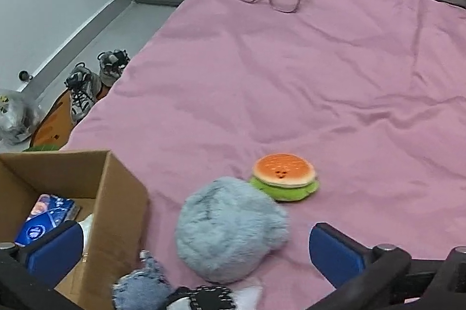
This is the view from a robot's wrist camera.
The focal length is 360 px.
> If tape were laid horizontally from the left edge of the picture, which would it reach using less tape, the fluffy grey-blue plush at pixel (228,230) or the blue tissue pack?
The blue tissue pack
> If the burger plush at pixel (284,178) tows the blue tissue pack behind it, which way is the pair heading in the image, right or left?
Right
